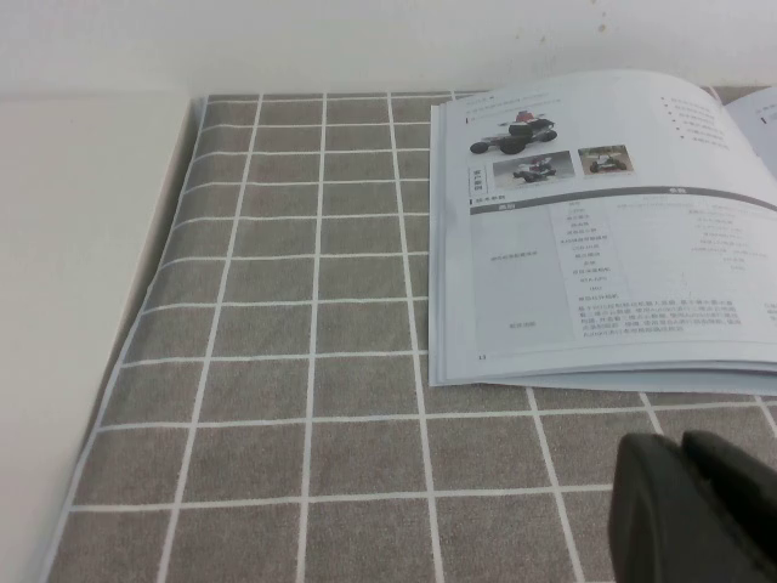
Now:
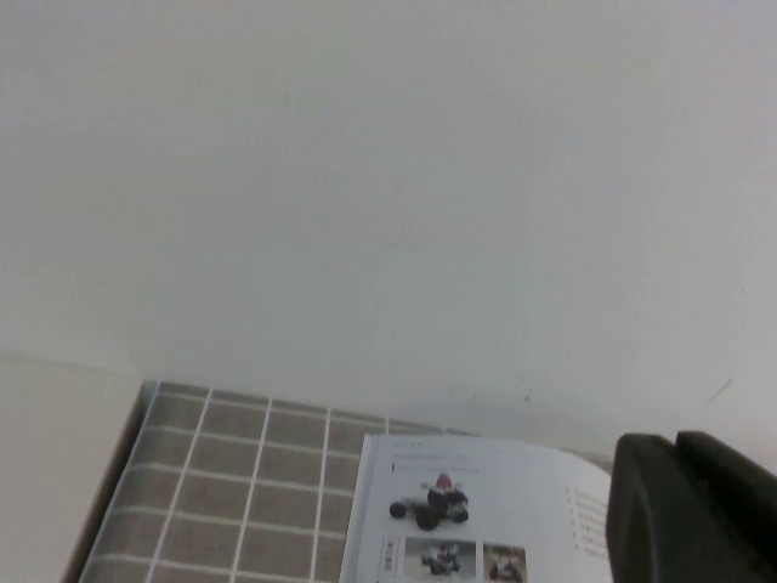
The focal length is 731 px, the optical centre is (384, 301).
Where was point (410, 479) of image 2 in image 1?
[488, 123]
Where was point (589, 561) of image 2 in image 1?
[698, 146]
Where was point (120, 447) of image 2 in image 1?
[181, 148]
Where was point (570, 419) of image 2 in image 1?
[654, 41]
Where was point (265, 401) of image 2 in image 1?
[319, 95]
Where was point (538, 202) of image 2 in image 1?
out of view
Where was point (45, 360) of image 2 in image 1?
[87, 92]
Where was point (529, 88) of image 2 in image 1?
out of view
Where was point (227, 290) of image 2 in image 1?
out of view
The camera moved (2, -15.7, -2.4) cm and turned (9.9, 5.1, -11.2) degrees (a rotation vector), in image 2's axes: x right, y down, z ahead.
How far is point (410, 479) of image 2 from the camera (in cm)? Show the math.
In image 1: (488, 123)
Lens distortion: small
With the camera's turn undone = (488, 123) rotated by (-9.9, -5.1, 11.2) degrees = (440, 269)
Disparity in y = 269 - 479 = -210 px
Pixels from centre = 269 - 301 = -32 px
Depth = (focal length × move down - pixels from centre × move ahead) / disparity = (731 × (-15.7) - (-32) × (-2.4)) / (-210) = (-11476.7 - 76.8) / (-210) = -11553.5 / (-210) = 55.0 cm
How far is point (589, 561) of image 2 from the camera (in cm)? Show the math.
In image 1: (698, 146)
Lens distortion: small
With the camera's turn undone = (698, 146) rotated by (-9.9, -5.1, 11.2) degrees = (631, 331)
Disparity in y = 331 - 561 = -230 px
Pixels from centre = 331 - 301 = 30 px
Depth = (focal length × move down - pixels from centre × move ahead) / disparity = (731 × (-15.7) - 30 × (-2.4)) / (-230) = (-11476.7 - (-72)) / (-230) = -11404.7 / (-230) = 49.6 cm
